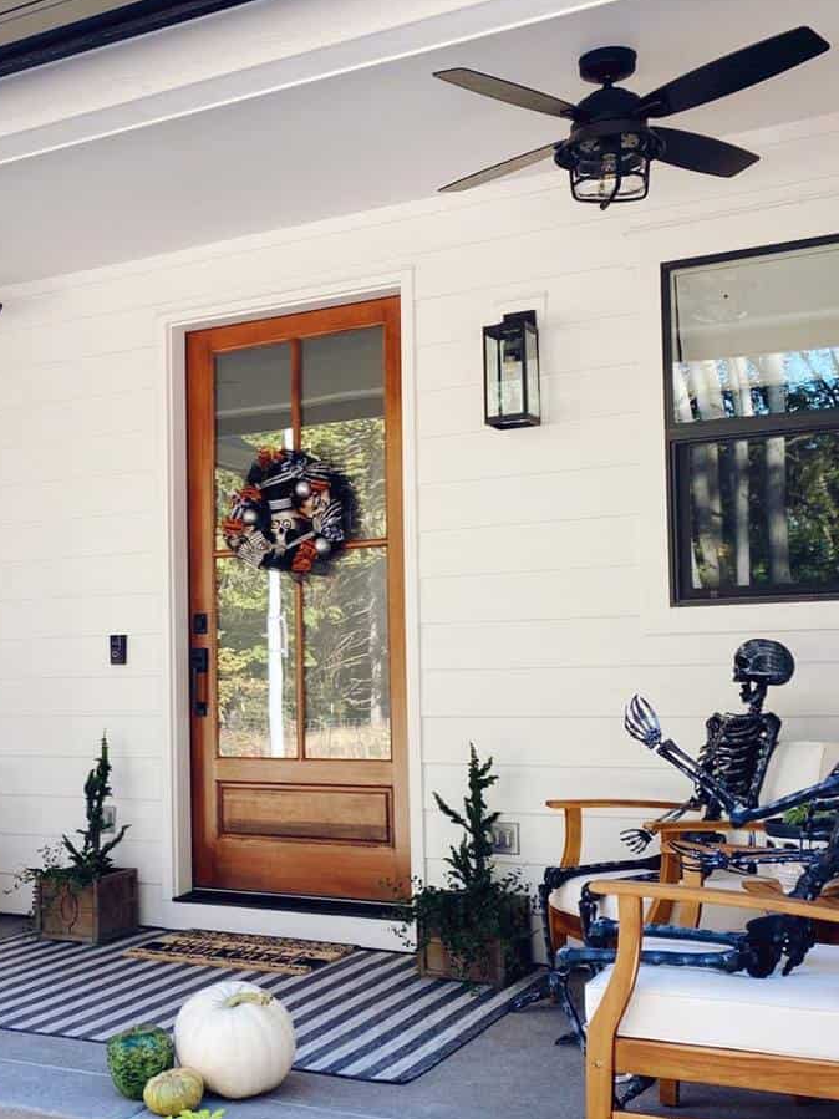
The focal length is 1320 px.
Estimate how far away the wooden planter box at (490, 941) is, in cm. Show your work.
Edges: (418, 943), (529, 944)
Physical size ≈ 36.9 cm
Size in pixels = sqrt((529 - 418)^2 + (944 - 943)^2) = 111 px
Depth = focal length * physical size / size in pixels = 1320 * 36.9 / 111 = 438.8 cm
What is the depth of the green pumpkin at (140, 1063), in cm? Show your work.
Edges: (140, 1025), (140, 1101)
Physical size ≈ 18.2 cm
Size in pixels = 1101 - 1025 = 76 px
Depth = focal length * physical size / size in pixels = 1320 * 18.2 / 76 = 316.1 cm
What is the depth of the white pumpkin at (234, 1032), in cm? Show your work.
Edges: (173, 1039), (296, 1039)
Physical size ≈ 28.9 cm
Size in pixels = 296 - 173 = 123 px
Depth = focal length * physical size / size in pixels = 1320 * 28.9 / 123 = 310.1 cm
